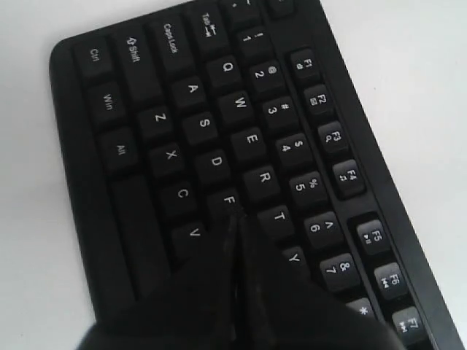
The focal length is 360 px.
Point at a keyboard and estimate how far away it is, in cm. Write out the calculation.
Location: (200, 109)
Endpoints: (77, 229), (383, 163)
Apparent size = sqrt((383 - 77)**2 + (229 - 163)**2) = 313 px
Actual size ~ 14.4 cm
Distance = focal length * actual size / apparent size = 360 * 14.4 / 313 = 16.6 cm
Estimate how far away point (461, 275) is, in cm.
17.2
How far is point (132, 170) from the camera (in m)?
0.167
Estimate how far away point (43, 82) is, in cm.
19.0
